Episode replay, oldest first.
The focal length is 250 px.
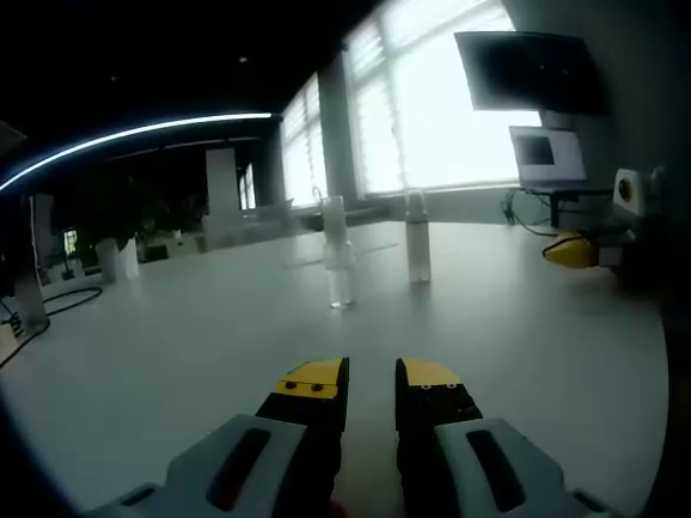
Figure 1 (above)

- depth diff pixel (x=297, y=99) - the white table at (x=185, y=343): 3.29 meters
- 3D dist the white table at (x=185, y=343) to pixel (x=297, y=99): 4.26 meters
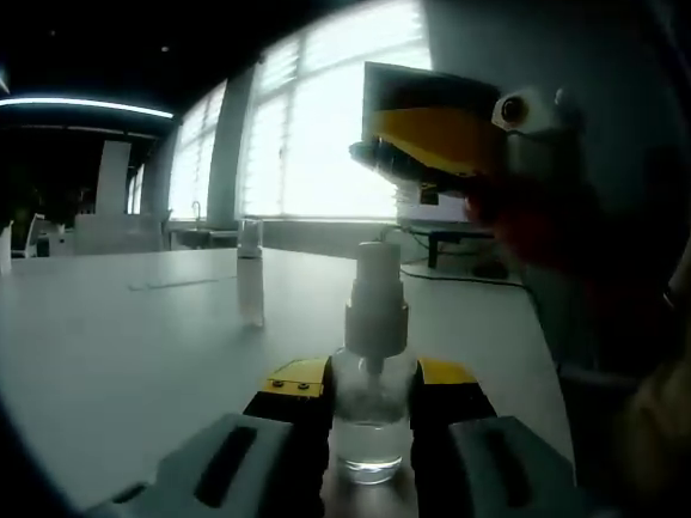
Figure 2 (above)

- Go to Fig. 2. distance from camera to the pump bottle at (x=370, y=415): 0.08 meters
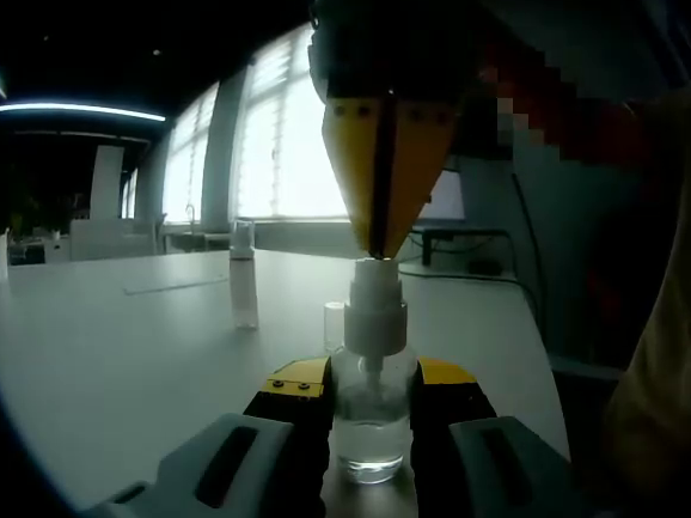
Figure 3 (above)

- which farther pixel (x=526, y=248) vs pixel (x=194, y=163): Pixel (x=194, y=163)
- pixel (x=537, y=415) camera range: 0.10 meters
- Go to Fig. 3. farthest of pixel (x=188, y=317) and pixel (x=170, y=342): Pixel (x=188, y=317)
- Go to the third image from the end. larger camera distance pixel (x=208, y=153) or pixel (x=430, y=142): Pixel (x=208, y=153)
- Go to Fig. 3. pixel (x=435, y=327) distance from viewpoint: 0.29 meters
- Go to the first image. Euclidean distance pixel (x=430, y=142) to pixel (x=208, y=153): 5.08 meters
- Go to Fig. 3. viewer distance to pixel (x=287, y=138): 1.77 meters
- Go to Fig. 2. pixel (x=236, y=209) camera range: 2.25 meters
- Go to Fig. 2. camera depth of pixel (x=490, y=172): 0.10 meters
